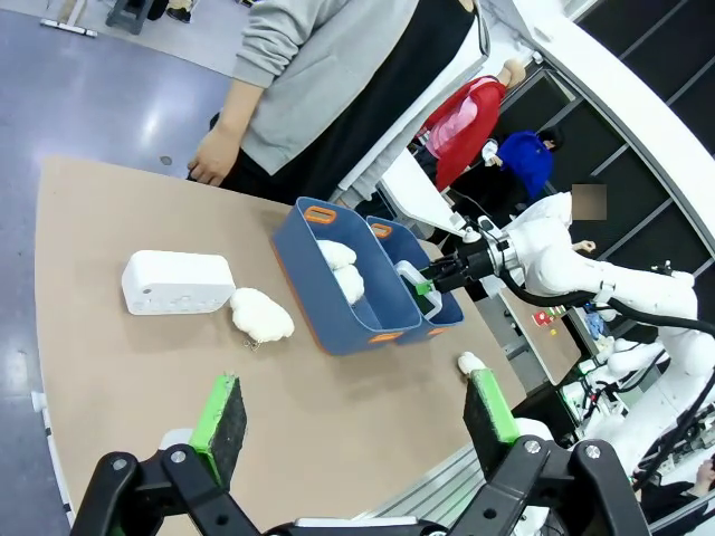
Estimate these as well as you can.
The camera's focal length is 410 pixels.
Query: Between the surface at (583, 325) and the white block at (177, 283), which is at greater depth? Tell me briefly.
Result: Looks like the surface at (583, 325).
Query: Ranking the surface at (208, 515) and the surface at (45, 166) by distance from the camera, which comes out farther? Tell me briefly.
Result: the surface at (45, 166)
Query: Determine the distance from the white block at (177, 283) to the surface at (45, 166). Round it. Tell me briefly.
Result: About 1 ft.
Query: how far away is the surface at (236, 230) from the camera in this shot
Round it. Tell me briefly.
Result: About 2 ft.
